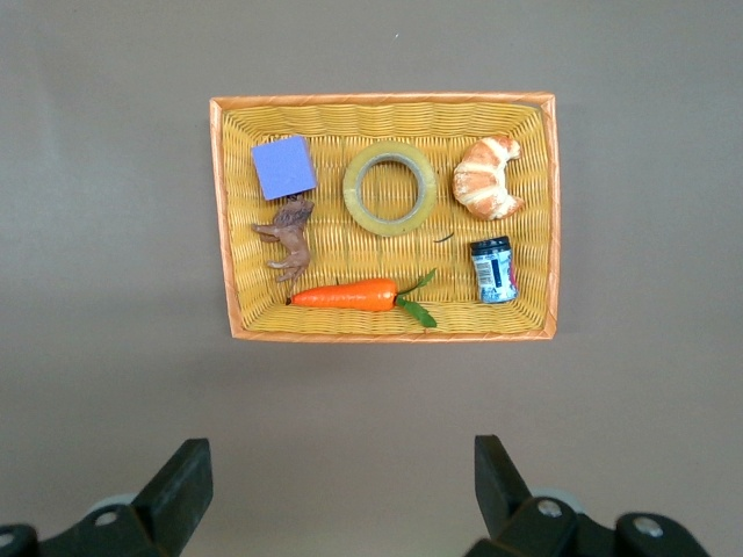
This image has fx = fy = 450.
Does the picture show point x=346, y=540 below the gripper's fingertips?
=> yes
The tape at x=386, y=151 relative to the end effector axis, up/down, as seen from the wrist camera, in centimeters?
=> 16.9 up
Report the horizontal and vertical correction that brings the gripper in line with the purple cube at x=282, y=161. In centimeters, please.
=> 8.8 to the left, 15.2 up
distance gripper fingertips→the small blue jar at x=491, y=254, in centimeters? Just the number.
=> 41.8
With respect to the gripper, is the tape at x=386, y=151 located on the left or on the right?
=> right
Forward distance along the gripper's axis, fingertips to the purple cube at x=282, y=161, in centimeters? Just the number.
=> 35.9
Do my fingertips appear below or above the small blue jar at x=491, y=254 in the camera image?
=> below
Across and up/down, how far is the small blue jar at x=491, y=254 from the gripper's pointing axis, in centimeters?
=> 15.6 to the right, 4.6 up
